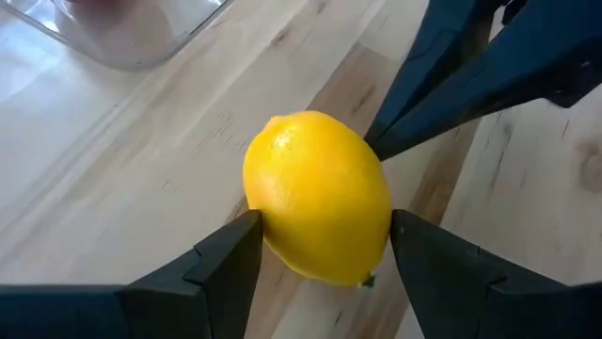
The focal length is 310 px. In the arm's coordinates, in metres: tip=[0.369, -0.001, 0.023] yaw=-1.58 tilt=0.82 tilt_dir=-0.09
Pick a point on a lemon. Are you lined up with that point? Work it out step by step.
Lemon: at (316, 188)
Spot straight below the gripper: (331, 225)
Error right in the image ≈ -0.007 m
Error up in the image ≈ 0.006 m
Image right, in the arm's axes = (cos(yaw), sin(yaw)) = (cos(-1.58), sin(-1.58)) = (-0.009, -1.000)
Image up, in the arm's axes = (-sin(yaw), cos(yaw)) = (1.000, -0.009)
Move = error right × image right + error up × image up = -0.007 × (-0.009, -1.000) + 0.006 × (1.000, -0.009) = (0.006, 0.007) m
Goal = tip + move = (0.369, -0.001) + (0.006, 0.007) = (0.375, 0.006) m
Distance to move = √(0.006² + 0.007²) = 0.009 m
Lined up (within 0.02 m)? 0.009 < 0.02, so yes
